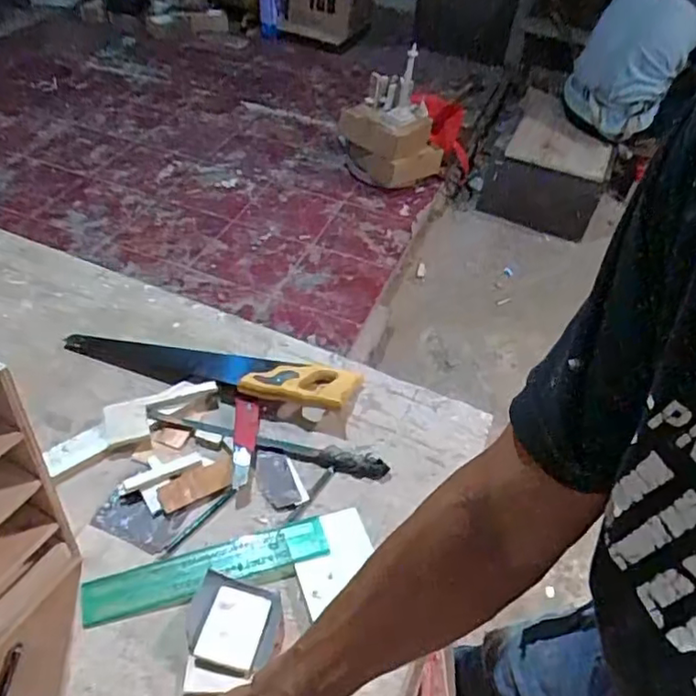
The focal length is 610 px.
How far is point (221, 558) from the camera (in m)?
0.63
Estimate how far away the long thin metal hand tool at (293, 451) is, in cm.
76.2
